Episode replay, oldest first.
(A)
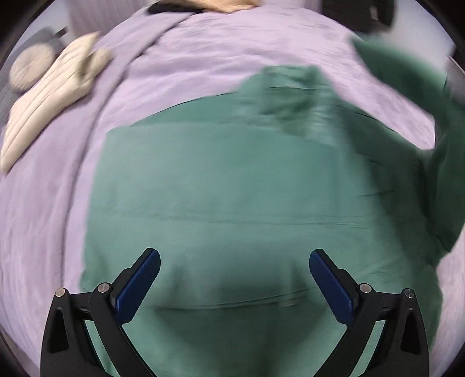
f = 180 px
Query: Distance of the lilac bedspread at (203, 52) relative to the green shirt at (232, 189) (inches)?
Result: 12.7
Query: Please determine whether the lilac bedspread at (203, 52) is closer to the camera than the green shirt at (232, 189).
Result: No
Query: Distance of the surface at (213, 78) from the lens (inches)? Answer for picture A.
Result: 8.9
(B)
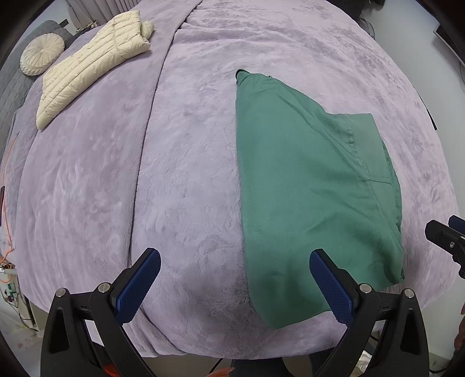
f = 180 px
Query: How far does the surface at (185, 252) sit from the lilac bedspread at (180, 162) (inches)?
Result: 4.8
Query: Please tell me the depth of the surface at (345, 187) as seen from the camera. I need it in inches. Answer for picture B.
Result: 7.7
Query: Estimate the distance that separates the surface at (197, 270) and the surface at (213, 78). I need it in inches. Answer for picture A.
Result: 10.1
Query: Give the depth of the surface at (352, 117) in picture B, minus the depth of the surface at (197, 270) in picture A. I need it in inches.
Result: 2.8
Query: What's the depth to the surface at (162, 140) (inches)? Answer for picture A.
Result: 7.5
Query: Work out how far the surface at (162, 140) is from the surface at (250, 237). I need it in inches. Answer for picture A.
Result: 5.8
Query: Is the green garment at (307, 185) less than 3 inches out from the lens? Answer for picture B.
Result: No
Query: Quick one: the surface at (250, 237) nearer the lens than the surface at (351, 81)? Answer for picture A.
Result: Yes
